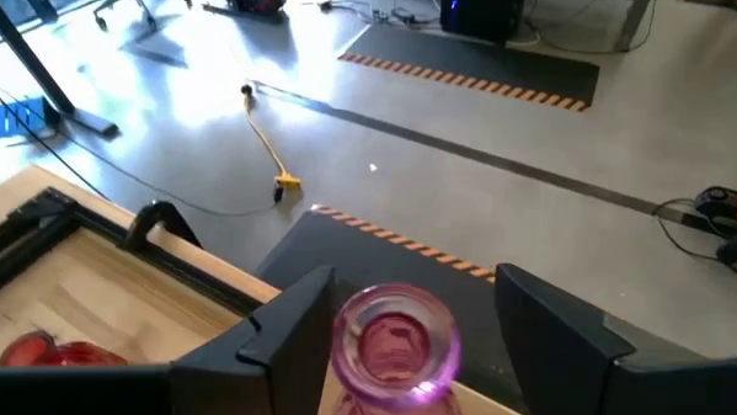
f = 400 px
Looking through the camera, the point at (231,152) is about 1.99 m away.
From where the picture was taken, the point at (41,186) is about 0.58 m away.
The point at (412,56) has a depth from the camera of 2.50 m.
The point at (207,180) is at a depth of 1.87 m.
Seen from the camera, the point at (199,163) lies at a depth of 1.96 m.
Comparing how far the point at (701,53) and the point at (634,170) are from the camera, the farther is the point at (701,53).
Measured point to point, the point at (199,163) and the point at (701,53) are 2.91 m apart.
